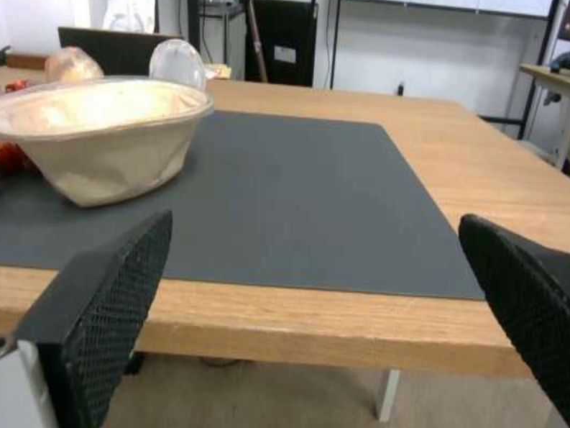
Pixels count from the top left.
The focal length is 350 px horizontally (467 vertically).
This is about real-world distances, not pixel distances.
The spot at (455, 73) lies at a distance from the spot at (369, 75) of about 0.72 meters.
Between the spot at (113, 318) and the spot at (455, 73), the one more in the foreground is the spot at (113, 318).
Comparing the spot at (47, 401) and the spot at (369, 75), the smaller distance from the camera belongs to the spot at (47, 401).
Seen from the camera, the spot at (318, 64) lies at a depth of 2.82 meters.
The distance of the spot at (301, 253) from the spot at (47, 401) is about 0.22 meters.
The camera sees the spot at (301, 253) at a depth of 0.28 meters.
